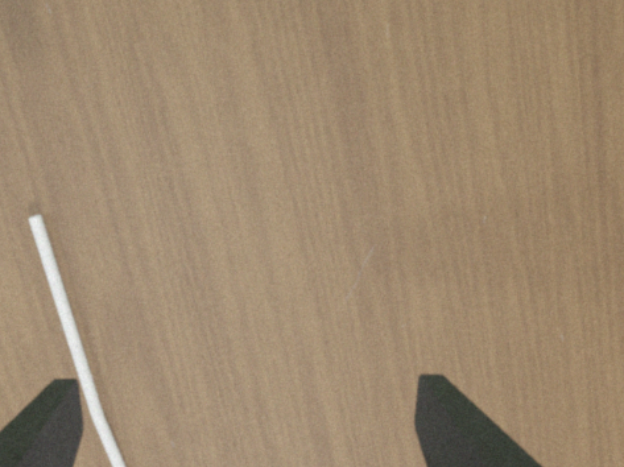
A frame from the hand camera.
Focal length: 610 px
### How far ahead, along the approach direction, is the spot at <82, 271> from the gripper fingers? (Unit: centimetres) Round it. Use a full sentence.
The spot at <82, 271> lies ahead of the gripper tips, along the gripper axis, by 7cm.

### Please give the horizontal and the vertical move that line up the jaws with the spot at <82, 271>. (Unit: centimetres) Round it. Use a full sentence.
The sideways and vertical offset from the gripper's axis to the spot at <82, 271> is 5cm left and 0cm up.

